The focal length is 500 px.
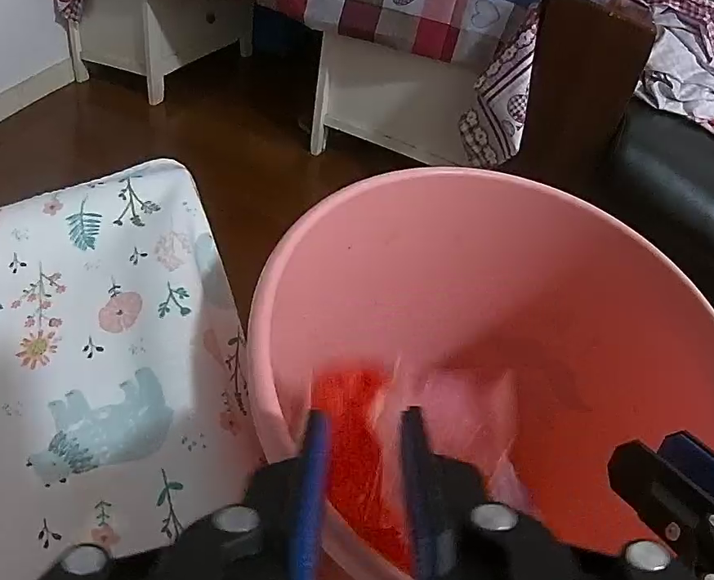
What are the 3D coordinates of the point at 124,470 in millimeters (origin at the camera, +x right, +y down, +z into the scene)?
(-85, 65, 162)

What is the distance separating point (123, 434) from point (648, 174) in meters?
0.82

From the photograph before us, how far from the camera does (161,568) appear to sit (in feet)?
0.23

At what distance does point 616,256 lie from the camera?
250 millimetres

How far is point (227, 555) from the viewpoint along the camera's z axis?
0.227 feet

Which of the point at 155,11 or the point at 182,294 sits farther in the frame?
the point at 155,11

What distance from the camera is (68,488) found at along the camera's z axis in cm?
15.3

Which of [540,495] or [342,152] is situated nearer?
[540,495]

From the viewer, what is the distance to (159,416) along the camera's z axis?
174 millimetres

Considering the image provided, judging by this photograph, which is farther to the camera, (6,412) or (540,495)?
(540,495)

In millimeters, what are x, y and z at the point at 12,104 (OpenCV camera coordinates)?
(-1028, -557, 1170)

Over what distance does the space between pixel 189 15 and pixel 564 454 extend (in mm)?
1385

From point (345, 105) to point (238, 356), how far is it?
96.3 centimetres

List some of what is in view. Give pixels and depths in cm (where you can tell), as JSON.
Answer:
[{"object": "pink bucket", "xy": [656, 306], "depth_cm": 23.7}, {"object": "red bag", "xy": [362, 463]}]

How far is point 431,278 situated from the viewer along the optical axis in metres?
0.29

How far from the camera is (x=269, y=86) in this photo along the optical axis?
1390 mm

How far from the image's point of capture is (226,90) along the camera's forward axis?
4.452 feet

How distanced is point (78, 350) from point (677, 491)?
0.23 m
